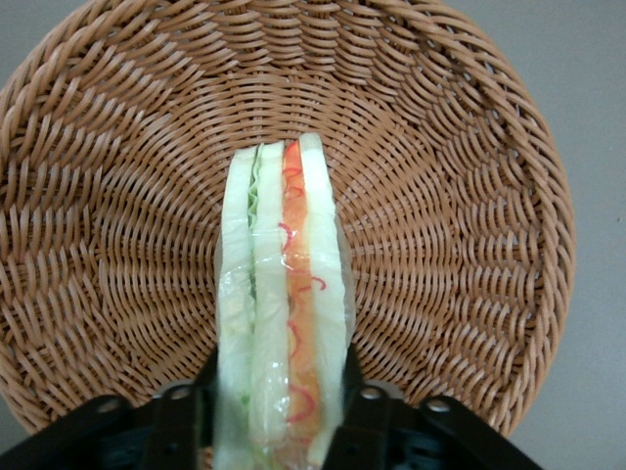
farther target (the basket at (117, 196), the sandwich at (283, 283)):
The basket
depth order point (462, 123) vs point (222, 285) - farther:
Point (462, 123)
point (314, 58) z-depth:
20 cm
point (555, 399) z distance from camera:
25 cm
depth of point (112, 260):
22 cm
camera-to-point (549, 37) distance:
23 cm
